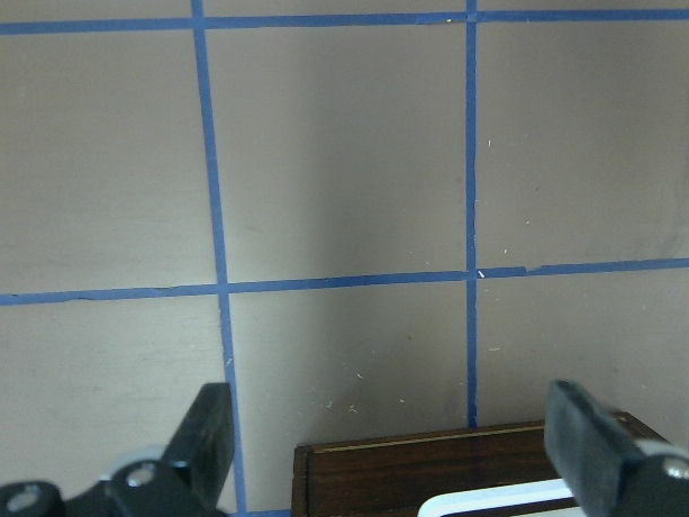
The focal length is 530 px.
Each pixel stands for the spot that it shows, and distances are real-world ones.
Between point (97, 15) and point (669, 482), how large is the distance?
51.8 centimetres

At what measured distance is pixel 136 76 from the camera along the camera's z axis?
1.525 feet

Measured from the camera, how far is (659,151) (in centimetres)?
49.9

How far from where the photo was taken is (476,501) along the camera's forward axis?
398 mm

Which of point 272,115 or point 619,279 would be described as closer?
point 272,115

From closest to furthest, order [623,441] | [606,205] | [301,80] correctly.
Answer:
[623,441] → [301,80] → [606,205]

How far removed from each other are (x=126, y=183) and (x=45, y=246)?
3.76 inches

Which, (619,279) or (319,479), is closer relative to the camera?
(319,479)

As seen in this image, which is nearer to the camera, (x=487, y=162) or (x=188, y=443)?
(x=188, y=443)

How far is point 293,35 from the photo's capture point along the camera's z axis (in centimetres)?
46.6

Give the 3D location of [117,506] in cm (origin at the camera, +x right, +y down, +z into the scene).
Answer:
(-3.9, 4.3, 9.1)

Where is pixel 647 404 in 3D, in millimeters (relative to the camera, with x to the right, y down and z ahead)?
(316, 152, 542)

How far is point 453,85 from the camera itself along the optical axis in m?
0.48

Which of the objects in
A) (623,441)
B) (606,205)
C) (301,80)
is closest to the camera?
(623,441)

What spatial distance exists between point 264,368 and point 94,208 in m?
0.22

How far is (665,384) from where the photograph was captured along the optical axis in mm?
539

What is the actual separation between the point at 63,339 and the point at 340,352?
0.859 ft

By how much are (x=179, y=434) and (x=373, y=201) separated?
1.290 ft

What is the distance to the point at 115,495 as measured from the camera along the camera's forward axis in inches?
3.67

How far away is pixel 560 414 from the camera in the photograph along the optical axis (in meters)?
0.13

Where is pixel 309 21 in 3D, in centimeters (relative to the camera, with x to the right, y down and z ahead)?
(-3.1, -20.9, 46.5)

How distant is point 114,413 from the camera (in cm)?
51.3

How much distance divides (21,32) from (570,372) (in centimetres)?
60.1
